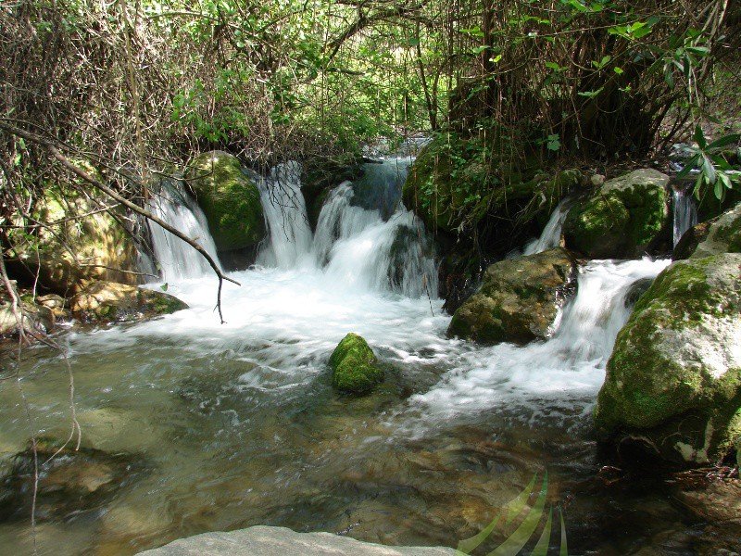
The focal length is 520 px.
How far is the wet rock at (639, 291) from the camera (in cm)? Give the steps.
Edges: (650, 278), (625, 307)
Physical size ~ 35.4 cm
Apparent size = sqrt((650 - 625)**2 + (307 - 278)**2) = 38 px
Depth = focal length * physical size / apparent size = 520 * 35.4 / 38 = 484.4 cm
